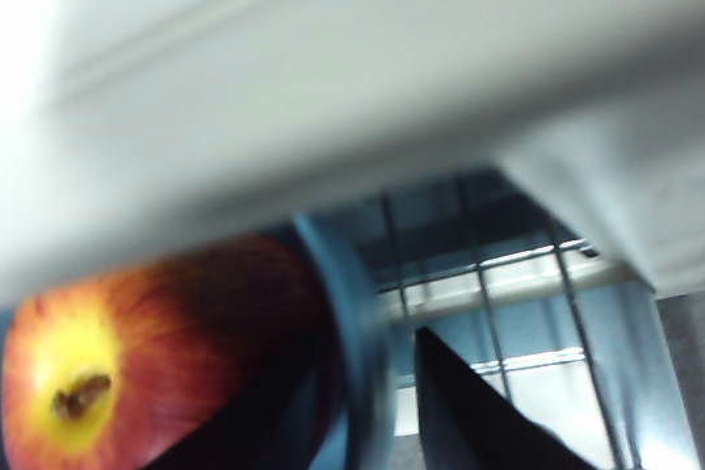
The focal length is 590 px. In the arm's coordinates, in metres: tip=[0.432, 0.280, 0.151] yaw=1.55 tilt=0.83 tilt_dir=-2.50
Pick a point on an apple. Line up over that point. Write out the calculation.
Apple: at (130, 380)
Where the gripper would land: (368, 349)
Offset right in the picture ≈ -0.032 m
Offset up in the picture ≈ -0.007 m
Picture right, in the arm's axes = (cos(yaw), sin(yaw)) = (cos(1.55), sin(1.55)) = (0.021, 1.000)
Picture up, in the arm's axes = (-sin(yaw), cos(yaw)) = (-1.000, 0.021)
Move = offset right × picture right + offset up × picture up = -0.032 × (0.021, 1.000) + (-0.007) × (-1.000, 0.021) = (0.006, -0.032) m
Target = tip + move = (0.432, 0.280) + (0.006, -0.032) = (0.438, 0.248) m
Length of the move = √(0.006² + (-0.032)²) = 0.033 m
Lined up to begin with (within 0.02 m)? 0.033 ≥ 0.02, so no
